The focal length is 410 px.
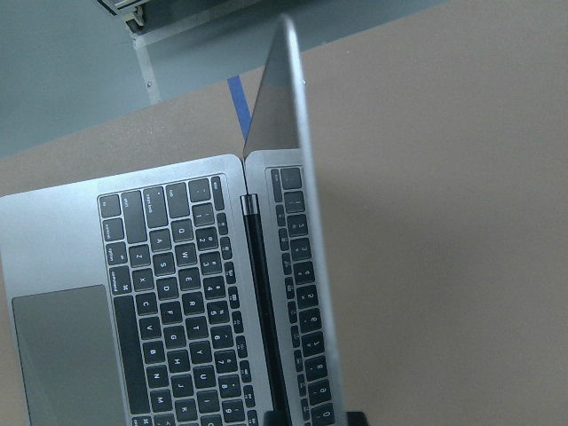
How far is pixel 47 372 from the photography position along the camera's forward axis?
0.34 metres

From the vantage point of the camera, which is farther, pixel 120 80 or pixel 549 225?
pixel 120 80

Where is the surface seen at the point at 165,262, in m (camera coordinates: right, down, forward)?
(-0.093, 0.037, 0.323)

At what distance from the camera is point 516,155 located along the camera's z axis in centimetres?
30.2

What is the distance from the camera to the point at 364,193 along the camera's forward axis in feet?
1.04

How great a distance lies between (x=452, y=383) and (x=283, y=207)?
18.3 cm

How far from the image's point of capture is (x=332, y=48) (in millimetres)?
318

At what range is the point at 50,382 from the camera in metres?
0.34

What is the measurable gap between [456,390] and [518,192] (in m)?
0.15

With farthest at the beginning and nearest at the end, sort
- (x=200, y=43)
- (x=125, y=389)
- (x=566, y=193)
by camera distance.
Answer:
1. (x=200, y=43)
2. (x=125, y=389)
3. (x=566, y=193)

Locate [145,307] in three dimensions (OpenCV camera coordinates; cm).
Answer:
(-10.9, 7.3, 32.4)

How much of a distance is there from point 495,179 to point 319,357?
0.19 metres

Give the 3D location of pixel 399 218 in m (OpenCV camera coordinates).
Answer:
(0.088, 0.003, 0.313)

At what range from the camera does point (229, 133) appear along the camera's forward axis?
1.069ft

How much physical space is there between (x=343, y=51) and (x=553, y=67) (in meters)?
0.15

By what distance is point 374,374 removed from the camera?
1.032 ft

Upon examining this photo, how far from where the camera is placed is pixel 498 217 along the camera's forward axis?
0.30 m

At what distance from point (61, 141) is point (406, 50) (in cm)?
28.8

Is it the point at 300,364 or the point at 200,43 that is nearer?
the point at 300,364

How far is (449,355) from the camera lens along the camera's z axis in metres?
0.31

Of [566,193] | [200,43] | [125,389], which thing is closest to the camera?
[566,193]

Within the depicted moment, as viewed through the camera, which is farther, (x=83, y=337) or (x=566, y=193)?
(x=83, y=337)

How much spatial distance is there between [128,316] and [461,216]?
267mm
